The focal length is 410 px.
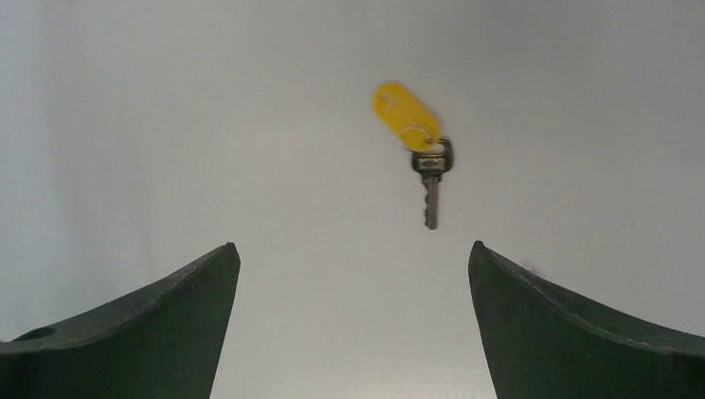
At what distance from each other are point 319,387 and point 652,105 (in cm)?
25.4

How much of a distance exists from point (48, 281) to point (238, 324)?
22.6 cm

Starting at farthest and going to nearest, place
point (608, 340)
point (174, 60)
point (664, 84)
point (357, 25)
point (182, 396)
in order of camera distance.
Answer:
point (174, 60), point (357, 25), point (664, 84), point (182, 396), point (608, 340)

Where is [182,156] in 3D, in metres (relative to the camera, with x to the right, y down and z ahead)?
(-0.131, -0.033, 0.318)

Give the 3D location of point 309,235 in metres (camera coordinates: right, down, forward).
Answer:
(-0.029, 0.024, 0.274)

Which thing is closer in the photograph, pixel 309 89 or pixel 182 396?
pixel 182 396

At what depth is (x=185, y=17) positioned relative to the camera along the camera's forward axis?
0.313m

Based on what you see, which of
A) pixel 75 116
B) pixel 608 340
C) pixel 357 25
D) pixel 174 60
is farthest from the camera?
pixel 75 116

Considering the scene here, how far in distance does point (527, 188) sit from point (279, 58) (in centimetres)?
18.0

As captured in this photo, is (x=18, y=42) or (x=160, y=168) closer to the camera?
(x=160, y=168)

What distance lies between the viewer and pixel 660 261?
0.647 ft

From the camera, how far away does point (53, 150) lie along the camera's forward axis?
380 millimetres

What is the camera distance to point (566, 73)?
21.2cm

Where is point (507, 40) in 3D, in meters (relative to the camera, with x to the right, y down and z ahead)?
(0.084, -0.086, 0.223)

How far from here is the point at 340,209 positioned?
0.265m

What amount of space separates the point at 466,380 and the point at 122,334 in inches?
8.28

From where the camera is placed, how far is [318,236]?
27.2 cm

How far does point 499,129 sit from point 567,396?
170mm

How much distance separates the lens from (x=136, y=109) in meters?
0.336

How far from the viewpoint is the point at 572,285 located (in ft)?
0.698

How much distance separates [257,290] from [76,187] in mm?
210

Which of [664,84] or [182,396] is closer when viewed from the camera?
[182,396]

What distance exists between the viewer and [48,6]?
375 millimetres
